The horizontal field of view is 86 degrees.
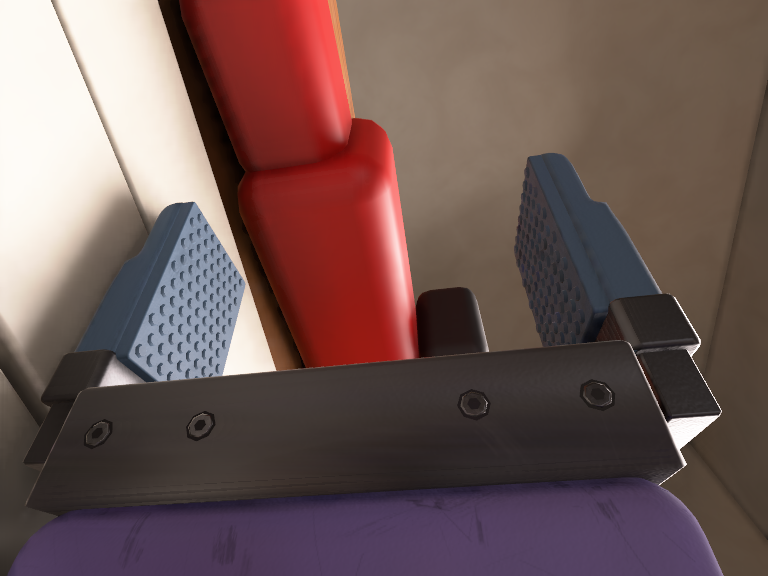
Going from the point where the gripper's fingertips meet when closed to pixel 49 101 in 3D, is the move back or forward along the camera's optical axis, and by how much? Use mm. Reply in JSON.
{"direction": "back", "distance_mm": 39}

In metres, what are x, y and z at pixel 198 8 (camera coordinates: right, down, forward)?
(-0.066, -0.099, 0.147)

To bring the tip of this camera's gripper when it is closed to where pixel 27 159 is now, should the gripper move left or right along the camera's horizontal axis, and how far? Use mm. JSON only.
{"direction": "left", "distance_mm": 67}

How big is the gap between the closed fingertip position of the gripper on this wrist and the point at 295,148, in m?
0.071

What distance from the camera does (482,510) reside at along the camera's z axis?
2.09 inches

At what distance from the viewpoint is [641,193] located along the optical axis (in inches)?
99.98

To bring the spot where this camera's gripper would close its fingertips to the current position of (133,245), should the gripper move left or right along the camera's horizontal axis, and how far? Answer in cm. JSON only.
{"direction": "left", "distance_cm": 6.2}

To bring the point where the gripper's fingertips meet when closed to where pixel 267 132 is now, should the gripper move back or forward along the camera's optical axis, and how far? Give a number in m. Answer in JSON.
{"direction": "forward", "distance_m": 0.044}

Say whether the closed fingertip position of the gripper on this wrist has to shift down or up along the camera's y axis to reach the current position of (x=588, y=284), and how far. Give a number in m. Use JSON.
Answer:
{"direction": "down", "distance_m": 0.018}

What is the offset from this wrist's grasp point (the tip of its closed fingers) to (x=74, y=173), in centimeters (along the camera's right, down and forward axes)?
(-6.6, -0.8, -3.4)

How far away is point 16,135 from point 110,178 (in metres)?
0.024

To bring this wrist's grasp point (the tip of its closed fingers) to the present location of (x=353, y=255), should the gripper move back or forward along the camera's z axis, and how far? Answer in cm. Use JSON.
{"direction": "forward", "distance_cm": 6.9}

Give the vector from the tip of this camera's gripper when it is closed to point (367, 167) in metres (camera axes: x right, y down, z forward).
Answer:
(-0.002, -0.034, 0.050)

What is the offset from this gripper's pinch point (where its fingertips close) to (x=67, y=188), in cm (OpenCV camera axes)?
(-6.6, -0.4, -3.7)

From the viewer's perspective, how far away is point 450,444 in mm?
59

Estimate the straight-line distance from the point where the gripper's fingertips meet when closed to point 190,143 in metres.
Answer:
0.073

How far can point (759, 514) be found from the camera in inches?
104.91

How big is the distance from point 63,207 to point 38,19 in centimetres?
4.1

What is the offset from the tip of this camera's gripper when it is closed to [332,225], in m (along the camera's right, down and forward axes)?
(-0.018, -0.010, 0.058)
